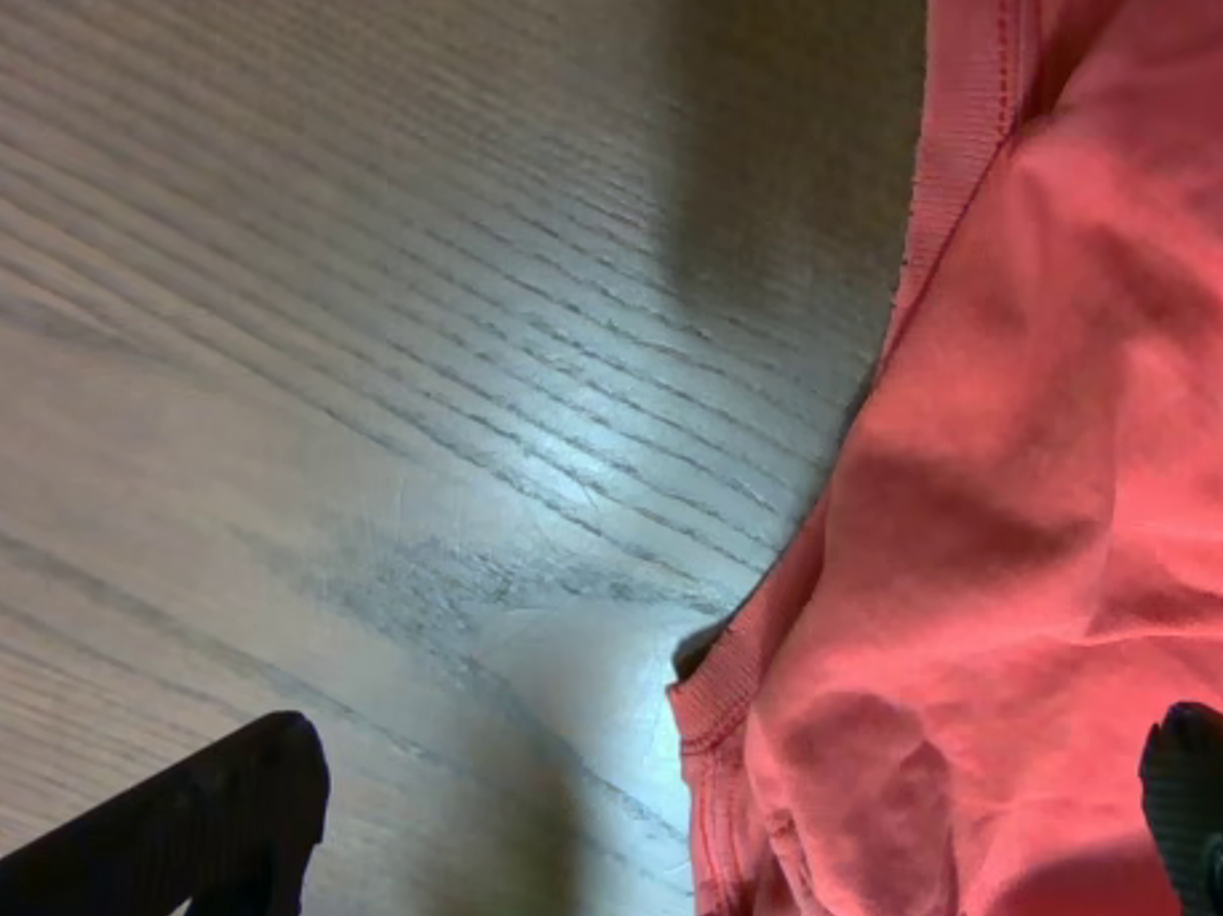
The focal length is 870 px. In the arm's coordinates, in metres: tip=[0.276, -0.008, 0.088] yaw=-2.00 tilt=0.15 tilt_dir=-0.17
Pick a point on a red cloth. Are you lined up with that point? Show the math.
Red cloth: at (1205, 482)
Spot straight below the gripper: (748, 458)
Offset right in the image ≈ 0.090 m
Offset up in the image ≈ 0.003 m
Image right, in the arm's axes = (cos(yaw), sin(yaw)) = (cos(-2.00), sin(-2.00)) = (-0.416, -0.909)
Image up, in the arm's axes = (-sin(yaw), cos(yaw)) = (0.909, -0.416)
Move = offset right × image right + offset up × image up = 0.090 × (-0.416, -0.909) + 0.003 × (0.909, -0.416) = (-0.035, -0.083) m
New position = tip + move = (0.276, -0.008) + (-0.035, -0.083) = (0.241, -0.091) m
Distance to move = √((-0.035)² + (-0.083)²) = 0.090 m
Lined up (within 0.02 m)? 0.090 ≥ 0.02, so no
